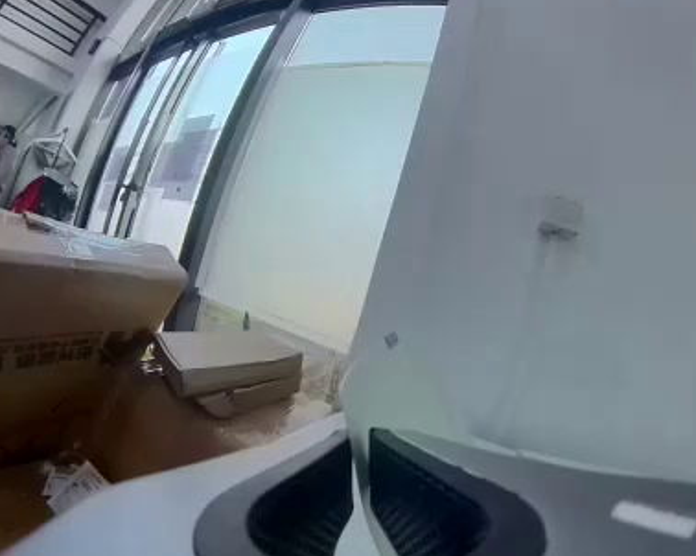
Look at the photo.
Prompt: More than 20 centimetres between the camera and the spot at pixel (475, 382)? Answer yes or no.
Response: yes

